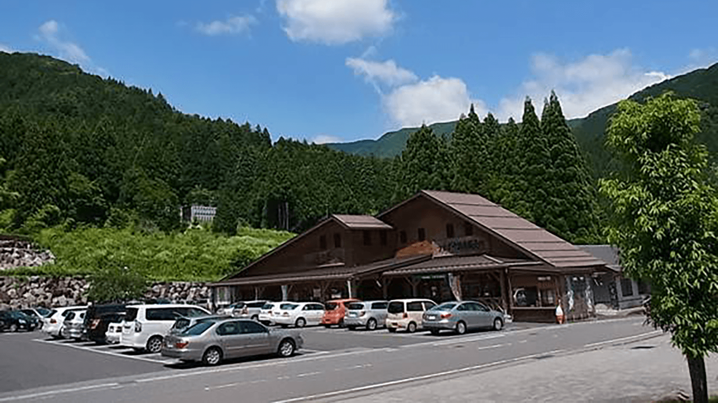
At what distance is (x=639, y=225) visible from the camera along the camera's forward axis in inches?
363

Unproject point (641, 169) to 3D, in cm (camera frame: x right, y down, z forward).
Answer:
(382, -43, 941)

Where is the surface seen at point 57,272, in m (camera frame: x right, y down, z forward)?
(-23.04, 5.40, 53.22)

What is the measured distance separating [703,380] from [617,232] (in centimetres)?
223

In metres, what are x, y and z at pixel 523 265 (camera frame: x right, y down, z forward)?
(8.58, 3.32, 36.25)

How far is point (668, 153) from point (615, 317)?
3045 cm

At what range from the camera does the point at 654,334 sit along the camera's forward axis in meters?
24.1

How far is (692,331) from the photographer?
353 inches

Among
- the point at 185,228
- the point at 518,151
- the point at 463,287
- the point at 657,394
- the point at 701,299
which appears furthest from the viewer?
the point at 185,228

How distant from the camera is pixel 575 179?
201 ft

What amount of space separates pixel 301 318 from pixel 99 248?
30.9 metres

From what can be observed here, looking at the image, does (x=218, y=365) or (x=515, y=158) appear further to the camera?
(x=515, y=158)

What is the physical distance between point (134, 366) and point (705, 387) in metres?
16.2

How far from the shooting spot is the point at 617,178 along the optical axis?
991cm

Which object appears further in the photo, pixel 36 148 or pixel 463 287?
pixel 36 148

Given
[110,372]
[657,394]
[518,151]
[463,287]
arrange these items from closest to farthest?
[657,394], [110,372], [463,287], [518,151]

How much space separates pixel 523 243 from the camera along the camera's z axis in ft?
126

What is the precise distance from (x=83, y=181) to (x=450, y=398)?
73.2m

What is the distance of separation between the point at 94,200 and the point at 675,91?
73183mm

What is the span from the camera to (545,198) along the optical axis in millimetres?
61031

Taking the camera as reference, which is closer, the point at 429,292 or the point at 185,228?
the point at 429,292

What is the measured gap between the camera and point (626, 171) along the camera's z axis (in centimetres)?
986

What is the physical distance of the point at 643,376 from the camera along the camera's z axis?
13.5 meters
